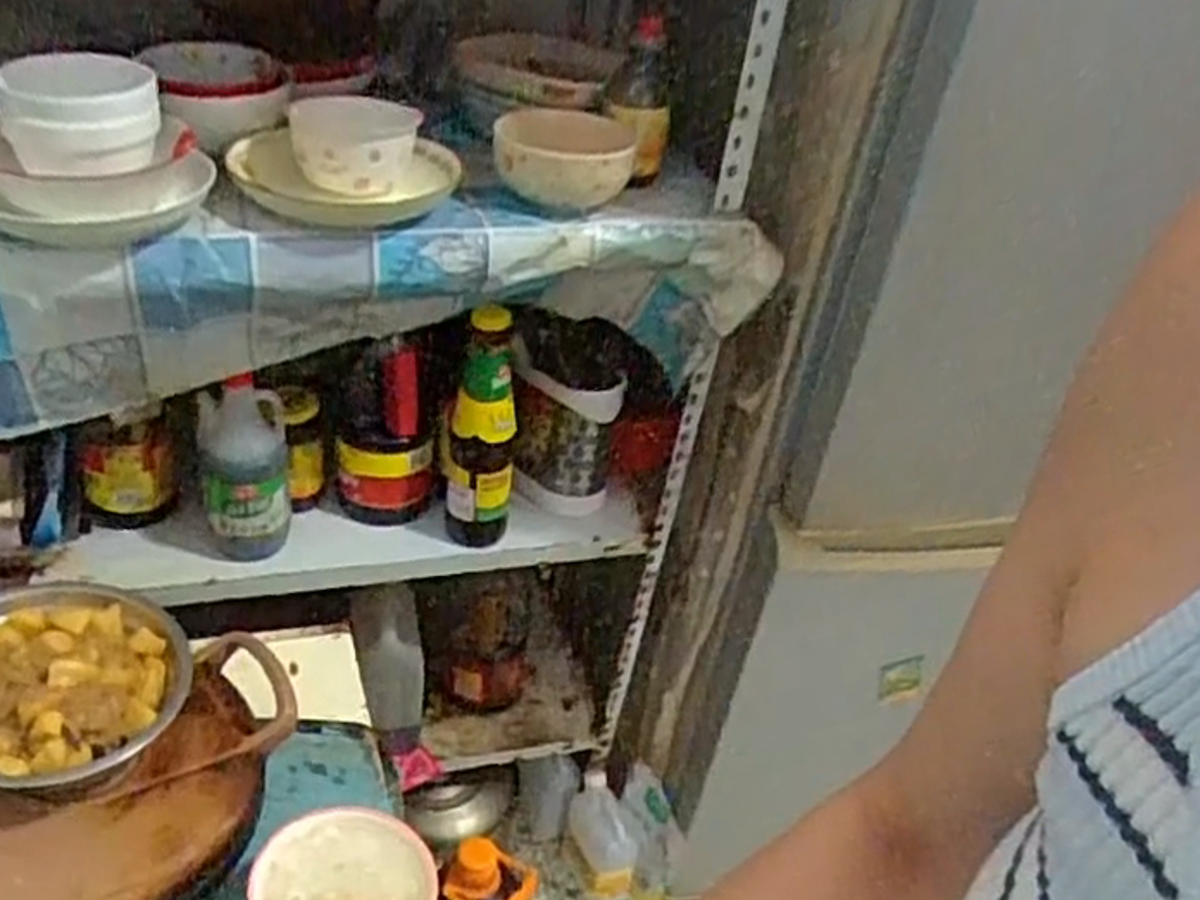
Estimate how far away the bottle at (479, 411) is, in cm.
108.5
